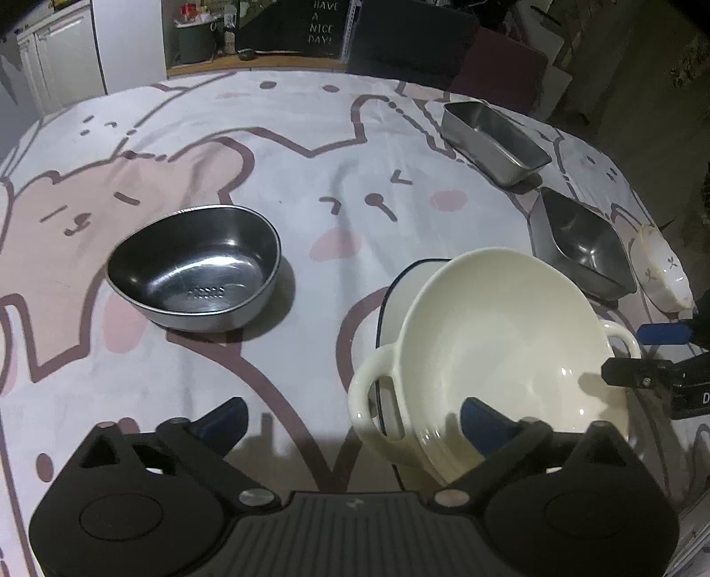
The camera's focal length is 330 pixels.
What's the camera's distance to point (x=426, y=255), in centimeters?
27.3 centimeters
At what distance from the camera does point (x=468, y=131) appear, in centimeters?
31.9 centimeters
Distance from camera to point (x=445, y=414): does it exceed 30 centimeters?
No
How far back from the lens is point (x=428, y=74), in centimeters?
88.4 centimeters
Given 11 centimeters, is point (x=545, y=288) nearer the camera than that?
No
